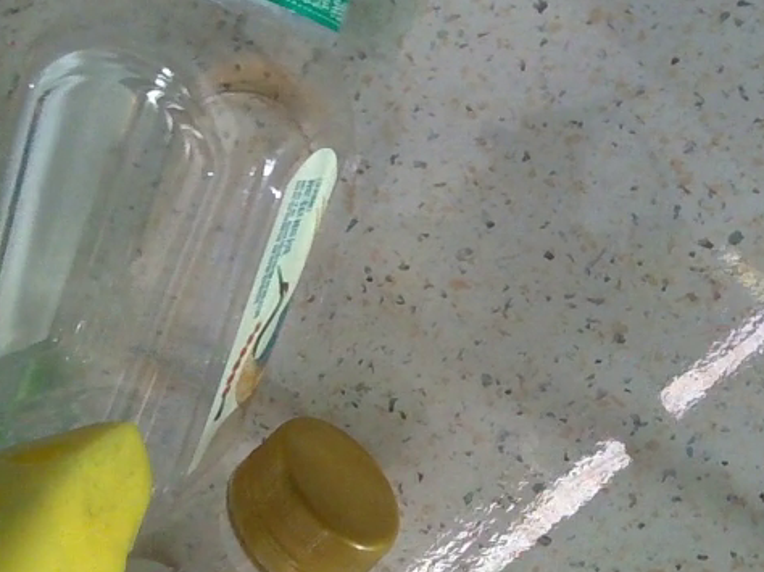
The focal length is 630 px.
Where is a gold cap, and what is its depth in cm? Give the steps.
Position in the image: (313, 508)
Endpoints: (253, 451), (370, 568)
Size in the image = √((370 − 253)² + (568 − 451)²) = 165 px
Real size ≈ 3.8 cm
Distance = focal length × real size ÷ size in the image = 630 × 3.8 ÷ 165 = 14.5 cm
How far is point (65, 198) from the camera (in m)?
0.131
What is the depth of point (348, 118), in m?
0.167
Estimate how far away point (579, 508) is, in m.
0.172
